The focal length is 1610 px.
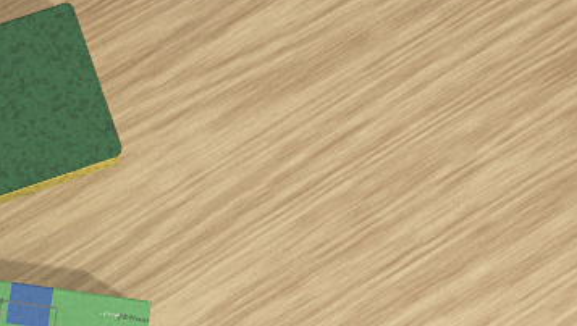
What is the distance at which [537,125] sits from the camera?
749 mm

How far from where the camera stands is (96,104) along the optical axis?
0.699m

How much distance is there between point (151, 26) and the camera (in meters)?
0.737

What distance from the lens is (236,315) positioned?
2.355 feet

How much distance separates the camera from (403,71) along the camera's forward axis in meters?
0.746
